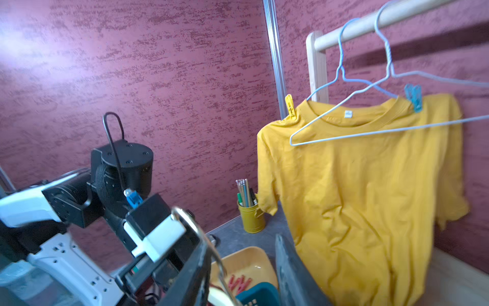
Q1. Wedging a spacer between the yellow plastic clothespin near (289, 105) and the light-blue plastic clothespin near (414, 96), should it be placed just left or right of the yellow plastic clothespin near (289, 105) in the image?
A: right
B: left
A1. A: right

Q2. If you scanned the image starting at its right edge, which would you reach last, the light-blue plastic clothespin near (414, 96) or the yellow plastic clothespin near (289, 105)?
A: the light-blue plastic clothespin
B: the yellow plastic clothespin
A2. B: the yellow plastic clothespin

